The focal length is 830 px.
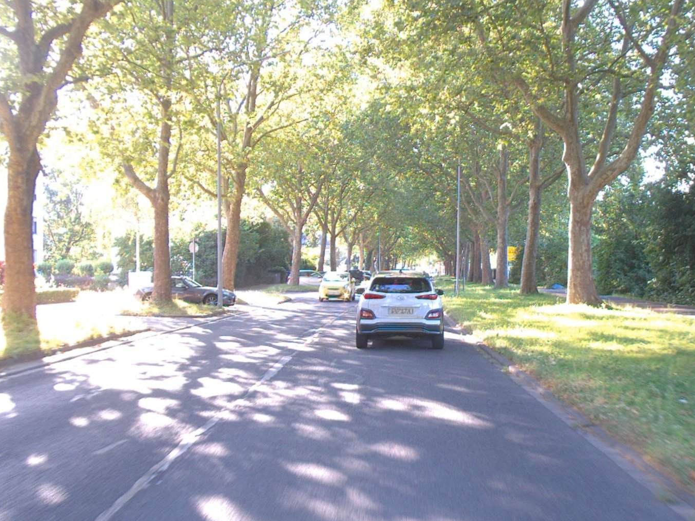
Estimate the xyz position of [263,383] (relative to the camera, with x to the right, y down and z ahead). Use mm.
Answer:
(-1151, 1617, 11567)

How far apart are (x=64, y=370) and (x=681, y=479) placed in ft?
32.2

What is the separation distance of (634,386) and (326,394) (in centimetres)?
372

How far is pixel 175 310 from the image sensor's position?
28315 millimetres

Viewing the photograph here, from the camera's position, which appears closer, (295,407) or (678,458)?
(678,458)

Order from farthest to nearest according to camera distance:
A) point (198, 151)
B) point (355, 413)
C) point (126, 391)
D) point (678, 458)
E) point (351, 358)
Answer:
point (198, 151) → point (351, 358) → point (126, 391) → point (355, 413) → point (678, 458)

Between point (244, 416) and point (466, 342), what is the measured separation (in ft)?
34.7

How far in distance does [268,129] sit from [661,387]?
36115 mm

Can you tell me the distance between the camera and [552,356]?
44.0ft

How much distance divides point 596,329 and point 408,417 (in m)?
10.2

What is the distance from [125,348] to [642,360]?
993 centimetres

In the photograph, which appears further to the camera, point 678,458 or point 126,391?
point 126,391

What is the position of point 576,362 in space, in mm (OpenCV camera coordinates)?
(3340, 1428, 11984)

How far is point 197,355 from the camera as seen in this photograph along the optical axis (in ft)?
50.8

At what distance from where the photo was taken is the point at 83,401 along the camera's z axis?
33.0 ft

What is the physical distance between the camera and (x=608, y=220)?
153 feet

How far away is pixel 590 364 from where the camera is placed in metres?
11.7

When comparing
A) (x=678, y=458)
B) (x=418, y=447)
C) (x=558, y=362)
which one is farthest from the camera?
(x=558, y=362)

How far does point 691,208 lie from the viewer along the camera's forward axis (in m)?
33.3

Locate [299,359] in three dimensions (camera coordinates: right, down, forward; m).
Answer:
(-0.84, 1.67, 14.83)

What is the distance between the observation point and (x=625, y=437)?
7410mm

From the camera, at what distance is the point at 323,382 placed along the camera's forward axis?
1168 centimetres

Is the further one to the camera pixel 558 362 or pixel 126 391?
pixel 558 362
